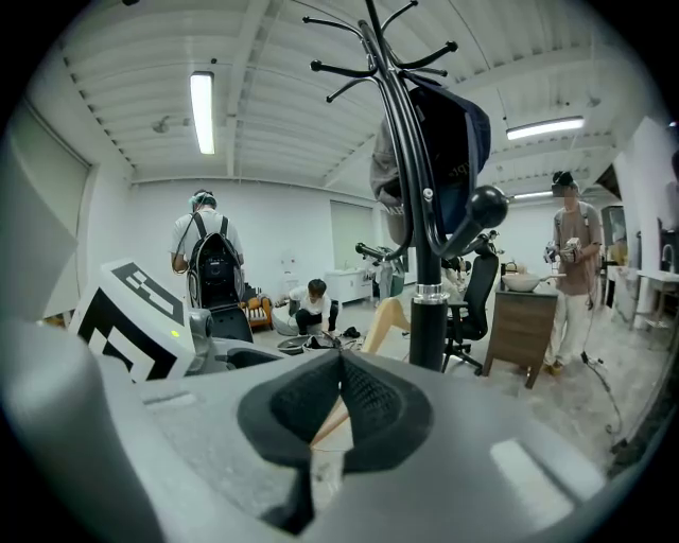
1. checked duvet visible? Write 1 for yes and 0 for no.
0
2. Find a dark cap. Give the pixel, then the depth in meters.
451,138, 0.17 m
